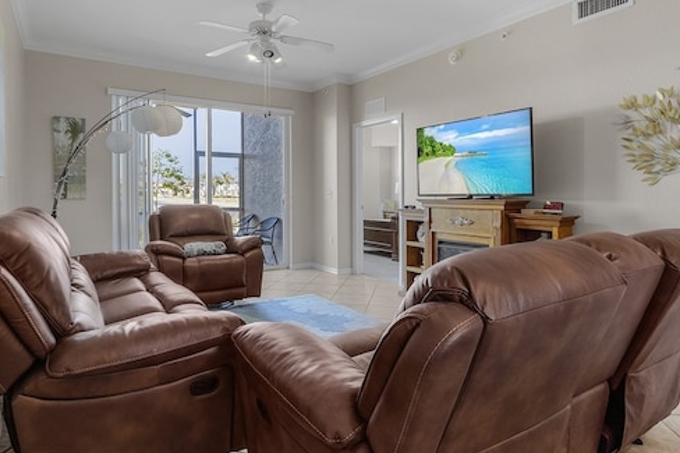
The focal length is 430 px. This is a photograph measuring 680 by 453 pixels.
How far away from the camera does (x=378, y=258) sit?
7978mm

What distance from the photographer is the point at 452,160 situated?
420 centimetres

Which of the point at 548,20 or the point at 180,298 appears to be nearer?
the point at 180,298

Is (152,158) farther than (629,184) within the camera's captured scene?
Yes

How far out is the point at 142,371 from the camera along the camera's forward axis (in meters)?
1.47

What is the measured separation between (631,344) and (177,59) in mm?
5185

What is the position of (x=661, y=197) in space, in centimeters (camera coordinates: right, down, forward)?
(220, -21, 302)

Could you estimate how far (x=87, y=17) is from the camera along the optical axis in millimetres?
3784

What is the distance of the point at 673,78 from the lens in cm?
292

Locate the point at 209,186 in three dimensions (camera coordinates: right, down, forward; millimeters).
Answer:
(-1814, -570, 5805)

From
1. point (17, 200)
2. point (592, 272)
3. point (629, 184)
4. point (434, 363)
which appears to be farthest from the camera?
point (17, 200)

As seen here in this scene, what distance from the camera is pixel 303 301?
437cm

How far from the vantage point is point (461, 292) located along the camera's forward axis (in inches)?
33.9

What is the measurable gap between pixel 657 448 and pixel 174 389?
2061mm

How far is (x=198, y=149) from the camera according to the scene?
18.7ft

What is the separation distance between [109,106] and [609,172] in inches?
201

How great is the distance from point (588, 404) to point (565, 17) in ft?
10.5

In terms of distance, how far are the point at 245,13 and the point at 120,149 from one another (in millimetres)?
1834

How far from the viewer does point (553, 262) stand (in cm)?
102

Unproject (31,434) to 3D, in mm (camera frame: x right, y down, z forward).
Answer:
(-982, 656, 1347)

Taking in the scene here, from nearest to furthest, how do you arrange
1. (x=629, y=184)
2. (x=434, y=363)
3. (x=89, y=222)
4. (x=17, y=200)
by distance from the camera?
(x=434, y=363) < (x=629, y=184) < (x=17, y=200) < (x=89, y=222)

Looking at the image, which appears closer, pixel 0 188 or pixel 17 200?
pixel 0 188

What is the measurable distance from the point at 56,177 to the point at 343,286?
348 cm
